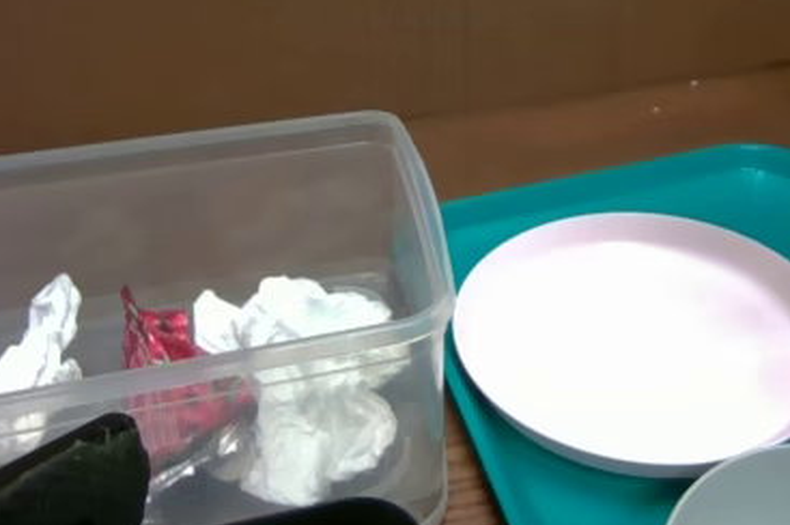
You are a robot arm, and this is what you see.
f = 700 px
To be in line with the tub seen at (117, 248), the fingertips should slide 7.5 in to the left.
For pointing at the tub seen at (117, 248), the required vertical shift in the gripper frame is down.
